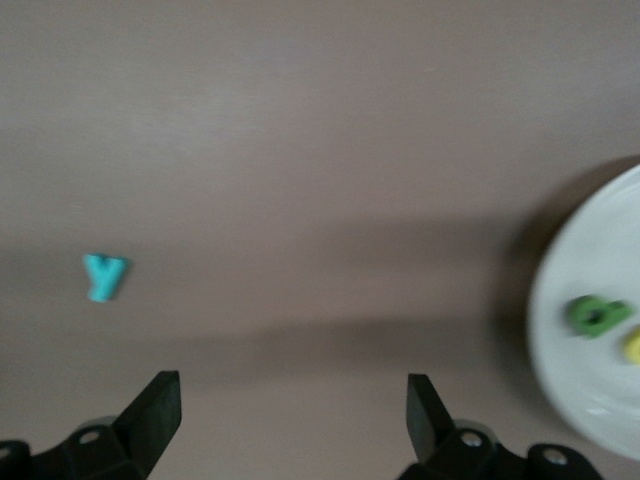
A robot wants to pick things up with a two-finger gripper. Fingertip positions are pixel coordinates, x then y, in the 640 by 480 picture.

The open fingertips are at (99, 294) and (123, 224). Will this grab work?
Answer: No

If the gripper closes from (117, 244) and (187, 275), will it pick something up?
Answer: No

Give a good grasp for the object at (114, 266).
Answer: [[73, 260], [149, 259]]

